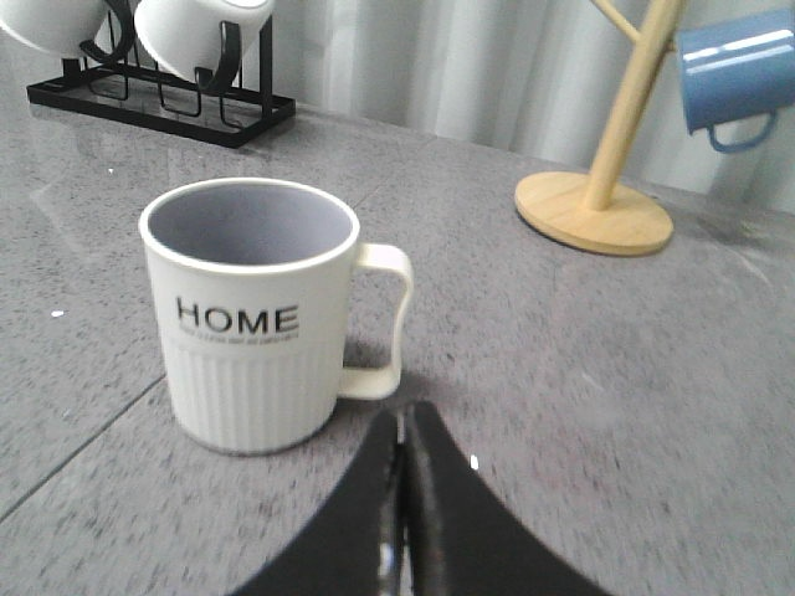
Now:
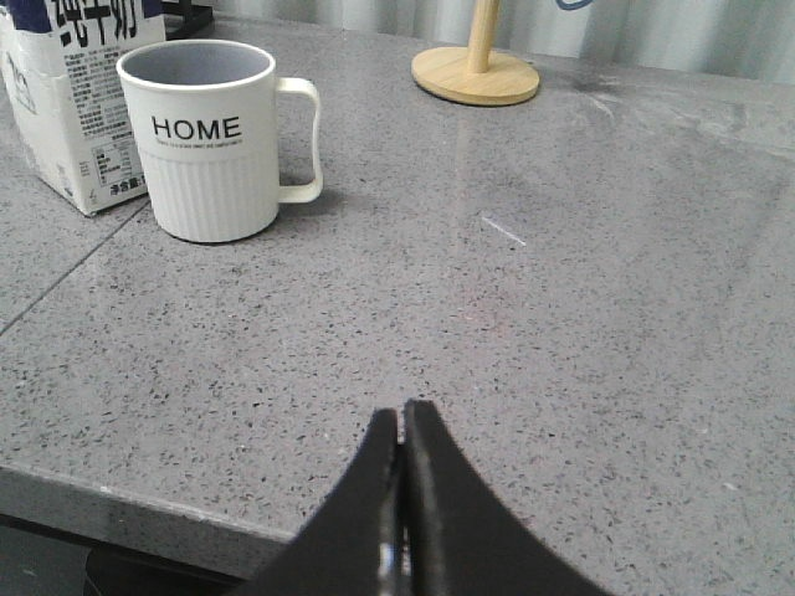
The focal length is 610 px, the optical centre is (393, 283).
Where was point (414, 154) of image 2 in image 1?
[517, 321]
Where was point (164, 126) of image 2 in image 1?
[192, 311]
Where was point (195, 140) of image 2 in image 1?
[232, 334]
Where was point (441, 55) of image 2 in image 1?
[552, 182]
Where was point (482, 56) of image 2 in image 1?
[605, 191]
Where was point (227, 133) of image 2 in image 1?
[279, 327]
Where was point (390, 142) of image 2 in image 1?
[487, 298]
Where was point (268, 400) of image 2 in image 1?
out of view
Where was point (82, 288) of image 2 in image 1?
[47, 521]
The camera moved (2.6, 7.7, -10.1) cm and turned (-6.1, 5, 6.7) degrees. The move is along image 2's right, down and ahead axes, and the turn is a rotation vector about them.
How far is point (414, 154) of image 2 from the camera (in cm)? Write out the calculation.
Match in image 1: (517, 321)
Lens distortion: small
Corrected for the turn = (517, 321) rotated by (6.1, -5, -6.7) degrees = (462, 245)
Parallax in y = 245 - 154 = 91 px
Pixels from centre = 245 - 283 = -38 px
Depth = (focal length * move down - pixels from centre * move ahead) / parallax = (610 * 7.7 - (-38) * (-10.1)) / 91 = (4697 - 383.8) / 91 = 4313.2 / 91 = 47.4 cm
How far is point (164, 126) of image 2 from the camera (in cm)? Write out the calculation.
Match in image 1: (192, 311)
Lens distortion: small
Corrected for the turn = (192, 311) rotated by (6.1, -5, -6.7) degrees = (132, 273)
Parallax in y = 273 - 126 = 147 px
Pixels from centre = 273 - 283 = -10 px
Depth = (focal length * move down - pixels from centre * move ahead) / parallax = (610 * 7.7 - (-10) * (-10.1)) / 147 = (4697 - 101) / 147 = 4596 / 147 = 31.3 cm
